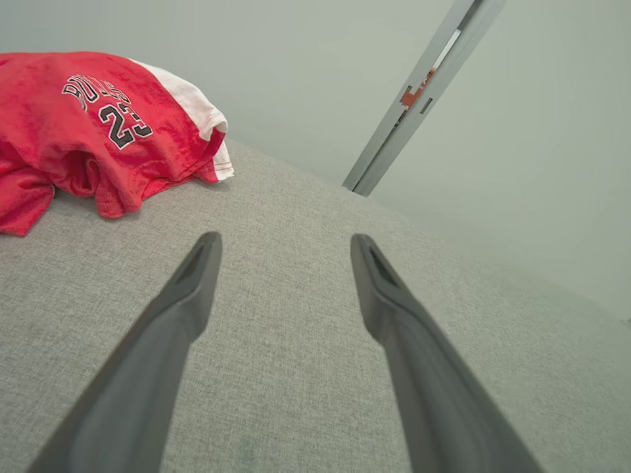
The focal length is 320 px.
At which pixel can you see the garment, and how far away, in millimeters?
(6, 138), 179 millimeters

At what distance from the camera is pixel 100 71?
23.8 centimetres

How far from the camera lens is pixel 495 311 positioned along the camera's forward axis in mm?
389

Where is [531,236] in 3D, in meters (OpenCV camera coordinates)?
(0.559, -0.002, 0.898)

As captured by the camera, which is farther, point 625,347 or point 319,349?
point 625,347

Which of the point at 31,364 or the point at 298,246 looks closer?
the point at 31,364

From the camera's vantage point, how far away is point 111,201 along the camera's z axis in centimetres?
21.7

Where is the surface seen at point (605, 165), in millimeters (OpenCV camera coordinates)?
(654, -160, 776)

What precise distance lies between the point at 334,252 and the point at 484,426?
266 millimetres

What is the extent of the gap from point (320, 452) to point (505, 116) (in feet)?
2.477

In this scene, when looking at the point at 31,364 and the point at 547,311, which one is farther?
the point at 547,311

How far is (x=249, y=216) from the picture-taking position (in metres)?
0.303

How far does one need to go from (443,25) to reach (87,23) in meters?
0.698

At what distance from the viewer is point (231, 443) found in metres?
0.168

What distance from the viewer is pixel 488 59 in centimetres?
64.2

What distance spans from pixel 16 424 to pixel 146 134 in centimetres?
20.4

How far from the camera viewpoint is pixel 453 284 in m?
0.388

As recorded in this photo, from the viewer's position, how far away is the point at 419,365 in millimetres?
69
